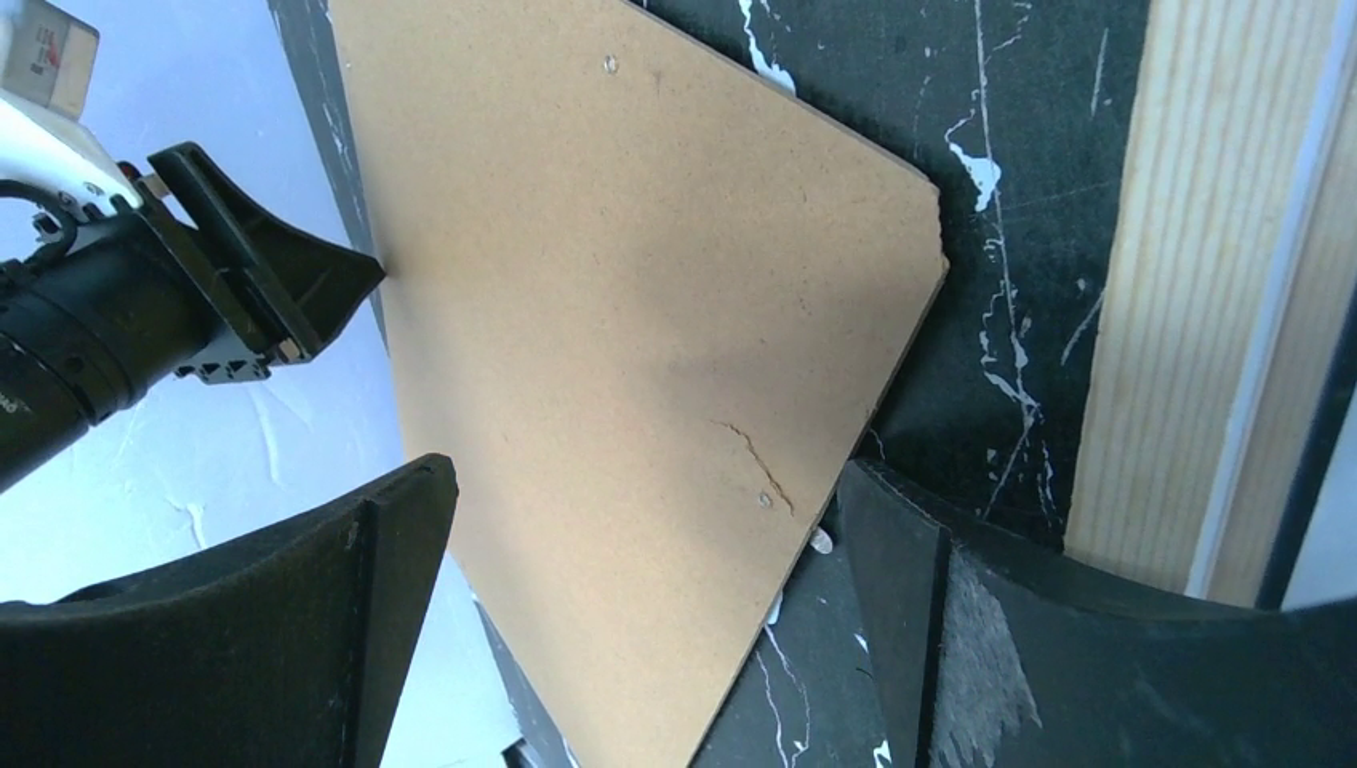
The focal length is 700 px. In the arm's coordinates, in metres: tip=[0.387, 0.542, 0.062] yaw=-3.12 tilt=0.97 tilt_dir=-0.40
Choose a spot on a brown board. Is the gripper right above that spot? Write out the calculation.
Brown board: at (666, 264)
Spot straight below the gripper: (767, 417)
Offset right in the image ≈ -0.038 m
Offset up in the image ≈ 0.028 m
Image right, in the arm's axes = (cos(yaw), sin(yaw)) = (cos(-3.12), sin(-3.12)) = (-1.000, -0.022)
Image up, in the arm's axes = (-sin(yaw), cos(yaw)) = (0.022, -1.000)
Move = offset right * image right + offset up * image up = -0.038 * (-1.000, -0.022) + 0.028 * (0.022, -1.000) = (0.039, -0.027) m
Target = tip + move = (0.387, 0.542) + (0.039, -0.027) = (0.426, 0.515) m
Length of the move = sqrt(0.039^2 + (-0.027)^2) = 0.047 m
Lined up (within 0.02 m)? 0.047 >= 0.02, so no
